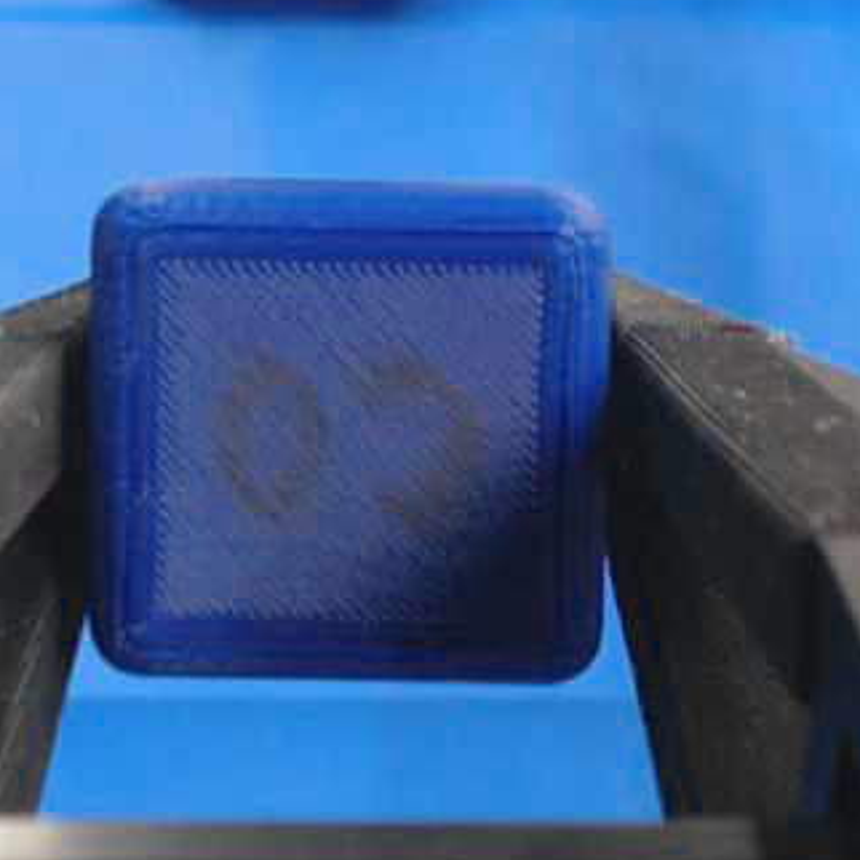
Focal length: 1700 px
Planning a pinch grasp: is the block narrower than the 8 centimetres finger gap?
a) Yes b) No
a) Yes
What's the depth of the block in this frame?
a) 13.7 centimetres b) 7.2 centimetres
a) 13.7 centimetres
